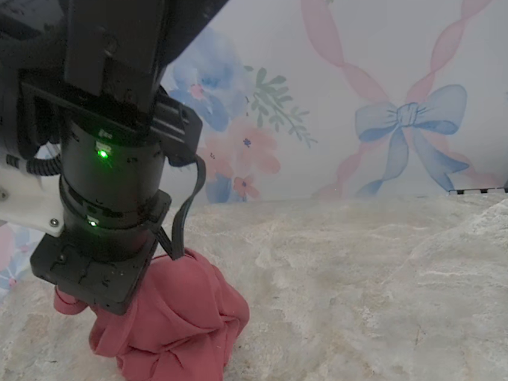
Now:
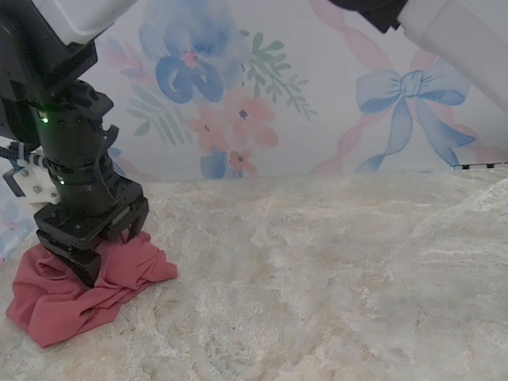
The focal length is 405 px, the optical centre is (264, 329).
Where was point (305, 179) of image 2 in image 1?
[307, 204]
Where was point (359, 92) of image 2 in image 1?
[358, 122]
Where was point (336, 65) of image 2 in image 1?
[336, 97]
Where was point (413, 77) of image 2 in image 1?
[408, 108]
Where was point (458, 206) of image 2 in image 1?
[453, 229]
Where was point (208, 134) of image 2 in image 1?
[214, 160]
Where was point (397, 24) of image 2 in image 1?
moved
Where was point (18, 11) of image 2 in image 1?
moved
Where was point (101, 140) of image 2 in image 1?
moved
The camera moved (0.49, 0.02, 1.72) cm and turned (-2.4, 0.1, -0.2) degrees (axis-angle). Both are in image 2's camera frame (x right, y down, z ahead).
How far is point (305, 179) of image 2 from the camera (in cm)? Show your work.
Match in image 1: (307, 204)
Lens distortion: small, but non-square pixels can throw off triangulation
Depth by eye ≈ 57.3 cm
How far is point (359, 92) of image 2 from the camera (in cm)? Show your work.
Match in image 1: (358, 122)
Lens distortion: small, but non-square pixels can throw off triangulation
Depth by eye ≈ 54.7 cm
